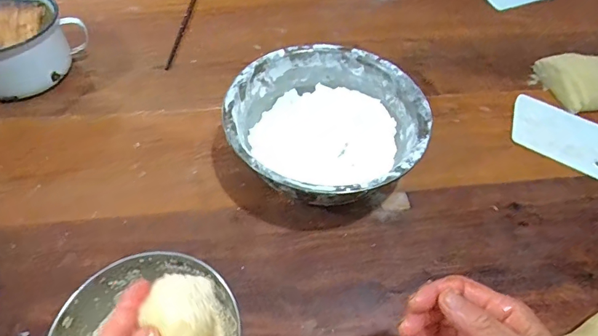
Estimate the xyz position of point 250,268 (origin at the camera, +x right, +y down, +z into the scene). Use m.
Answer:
(-0.049, 0.100, 0.425)

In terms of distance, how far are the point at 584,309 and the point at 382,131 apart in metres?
0.28

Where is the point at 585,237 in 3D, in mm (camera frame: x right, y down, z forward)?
(318, 77, 474)

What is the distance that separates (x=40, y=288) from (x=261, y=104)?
31.1 centimetres

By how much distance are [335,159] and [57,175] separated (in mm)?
332

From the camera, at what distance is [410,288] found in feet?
1.40

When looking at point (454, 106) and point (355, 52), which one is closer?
point (355, 52)

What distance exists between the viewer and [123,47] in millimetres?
648

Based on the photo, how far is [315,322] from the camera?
1.324 feet

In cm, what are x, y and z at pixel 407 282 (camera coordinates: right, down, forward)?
(10.9, 11.6, 43.0)

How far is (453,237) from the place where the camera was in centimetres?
46.0

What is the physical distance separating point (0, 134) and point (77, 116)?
86 mm

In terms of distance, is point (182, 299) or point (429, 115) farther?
point (429, 115)

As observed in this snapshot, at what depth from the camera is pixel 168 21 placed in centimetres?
69.4

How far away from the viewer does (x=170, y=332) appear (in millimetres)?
229

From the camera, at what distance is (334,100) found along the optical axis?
1.874ft

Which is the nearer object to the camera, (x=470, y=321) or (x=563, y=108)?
(x=470, y=321)

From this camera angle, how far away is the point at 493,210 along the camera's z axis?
0.48 m

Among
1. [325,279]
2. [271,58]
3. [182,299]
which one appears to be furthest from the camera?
[271,58]

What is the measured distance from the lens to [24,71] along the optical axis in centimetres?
56.5

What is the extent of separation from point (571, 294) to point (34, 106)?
0.67 meters

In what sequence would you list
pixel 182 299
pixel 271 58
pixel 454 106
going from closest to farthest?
pixel 182 299
pixel 271 58
pixel 454 106

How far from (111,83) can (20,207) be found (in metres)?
0.21
